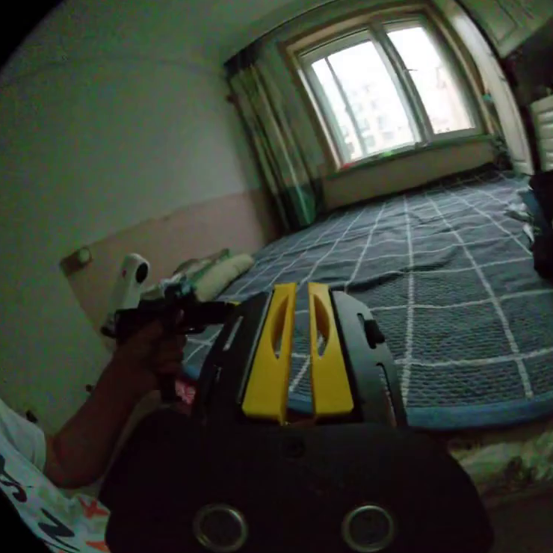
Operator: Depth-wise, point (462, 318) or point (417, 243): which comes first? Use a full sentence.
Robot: Depth-wise, of point (462, 318) and point (417, 243), the nearer is point (462, 318).
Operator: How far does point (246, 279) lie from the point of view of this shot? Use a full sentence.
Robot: The camera is separated from point (246, 279) by 4.6 feet.
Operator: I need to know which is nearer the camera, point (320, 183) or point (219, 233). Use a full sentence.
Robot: Between point (320, 183) and point (219, 233), the lens is nearest to point (219, 233).
